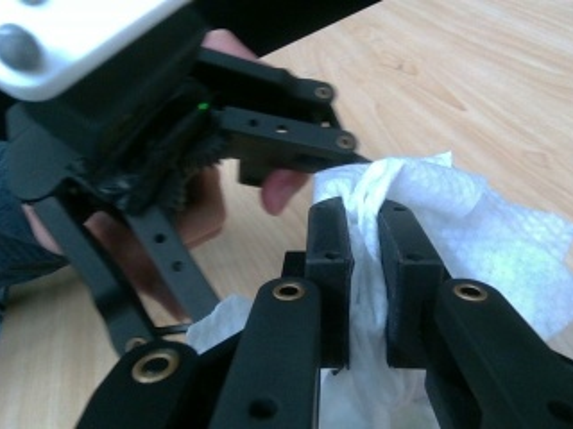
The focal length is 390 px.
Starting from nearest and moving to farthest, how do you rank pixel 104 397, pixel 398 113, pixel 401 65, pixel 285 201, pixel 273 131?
pixel 104 397
pixel 273 131
pixel 285 201
pixel 398 113
pixel 401 65

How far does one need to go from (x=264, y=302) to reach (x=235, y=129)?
81mm

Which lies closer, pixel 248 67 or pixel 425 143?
pixel 248 67

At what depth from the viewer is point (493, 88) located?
309mm

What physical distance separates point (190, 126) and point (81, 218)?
0.043m

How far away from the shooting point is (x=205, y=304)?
4.31 inches

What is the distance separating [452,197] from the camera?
110 mm

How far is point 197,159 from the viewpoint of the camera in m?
0.138

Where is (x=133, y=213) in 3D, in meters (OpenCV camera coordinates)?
(-0.045, 0.000, 0.119)

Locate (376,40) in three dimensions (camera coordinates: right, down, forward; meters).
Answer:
(0.098, -0.189, 0.412)

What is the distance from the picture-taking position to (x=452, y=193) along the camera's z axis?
11.0 cm

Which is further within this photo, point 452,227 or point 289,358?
point 452,227

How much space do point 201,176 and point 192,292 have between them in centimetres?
7.6

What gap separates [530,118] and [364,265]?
0.857ft

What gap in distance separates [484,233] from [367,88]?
0.283 metres

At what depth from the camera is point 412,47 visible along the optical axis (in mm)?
384

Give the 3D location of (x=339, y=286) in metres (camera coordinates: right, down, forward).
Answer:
(0.010, 0.014, 0.075)

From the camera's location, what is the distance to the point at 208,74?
139 mm

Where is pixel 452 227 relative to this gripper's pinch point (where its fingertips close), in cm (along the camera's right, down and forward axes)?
(3.1, -0.2, 0.1)

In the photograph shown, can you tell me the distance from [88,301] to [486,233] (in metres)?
0.290

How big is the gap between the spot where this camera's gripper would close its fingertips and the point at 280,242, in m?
0.171

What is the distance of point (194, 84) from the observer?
0.129 meters

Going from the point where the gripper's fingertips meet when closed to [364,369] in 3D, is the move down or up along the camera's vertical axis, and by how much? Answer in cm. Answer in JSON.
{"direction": "down", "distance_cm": 2.8}

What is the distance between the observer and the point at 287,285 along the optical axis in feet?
0.236

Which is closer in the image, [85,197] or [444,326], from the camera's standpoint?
[444,326]

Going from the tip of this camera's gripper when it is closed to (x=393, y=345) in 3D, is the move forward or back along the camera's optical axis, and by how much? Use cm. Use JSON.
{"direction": "back", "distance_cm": 3.3}

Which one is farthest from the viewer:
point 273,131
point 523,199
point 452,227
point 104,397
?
point 523,199
